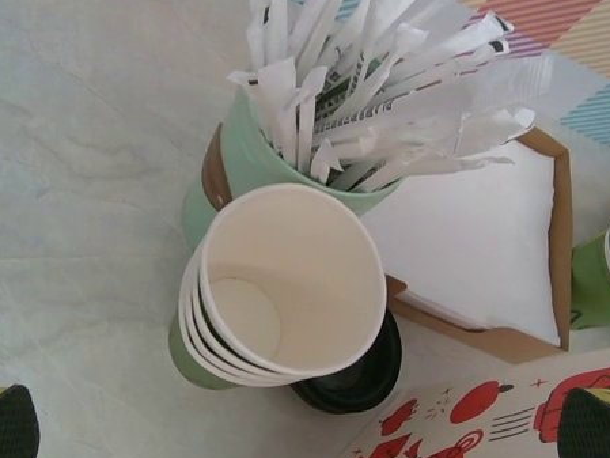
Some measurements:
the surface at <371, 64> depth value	304 mm
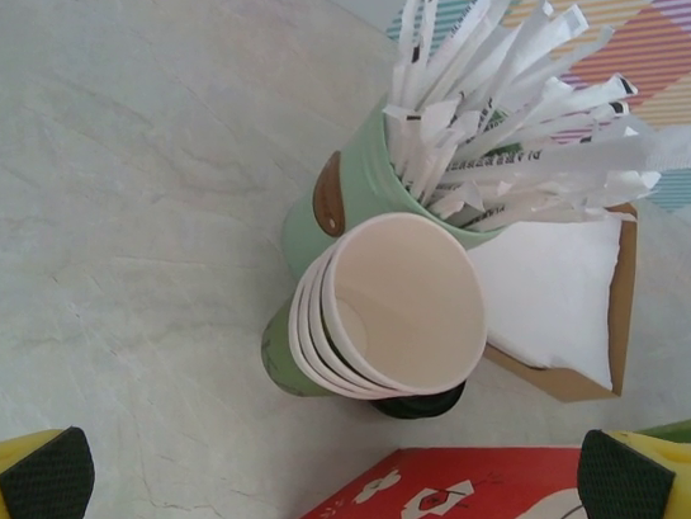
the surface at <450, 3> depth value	482 mm
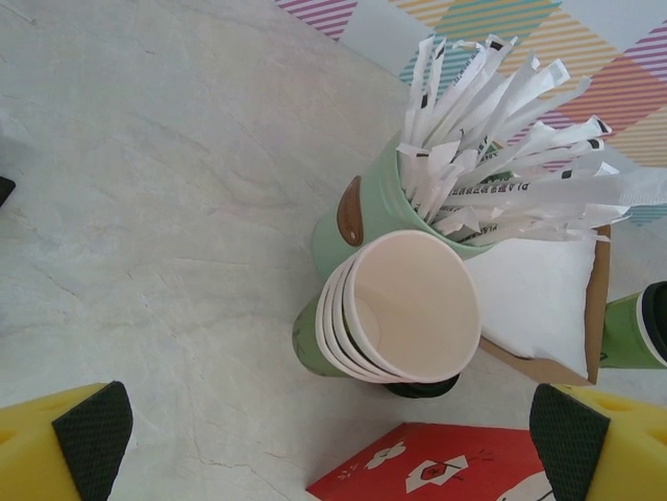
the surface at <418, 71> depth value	231 mm
